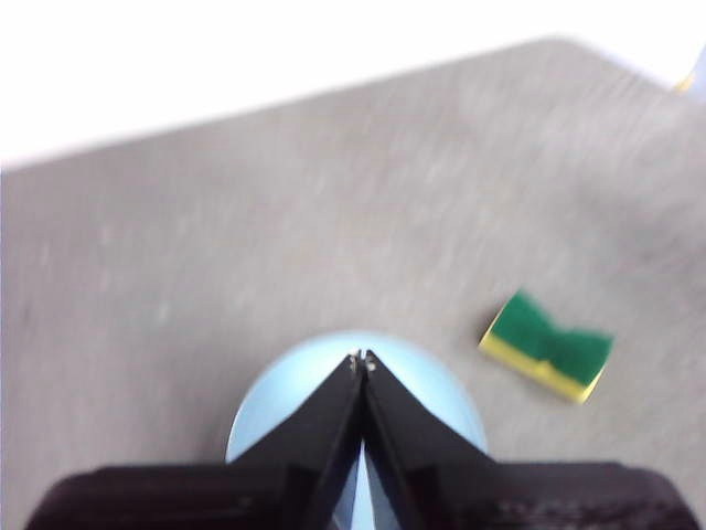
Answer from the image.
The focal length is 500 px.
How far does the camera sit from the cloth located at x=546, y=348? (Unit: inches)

18.0 in

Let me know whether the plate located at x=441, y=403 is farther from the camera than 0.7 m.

Nope

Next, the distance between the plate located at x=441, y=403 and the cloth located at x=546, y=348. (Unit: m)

0.111 m

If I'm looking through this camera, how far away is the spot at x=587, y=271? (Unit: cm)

58.3 cm

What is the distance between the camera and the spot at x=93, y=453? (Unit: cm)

40.2 cm

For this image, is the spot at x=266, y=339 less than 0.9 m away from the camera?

Yep

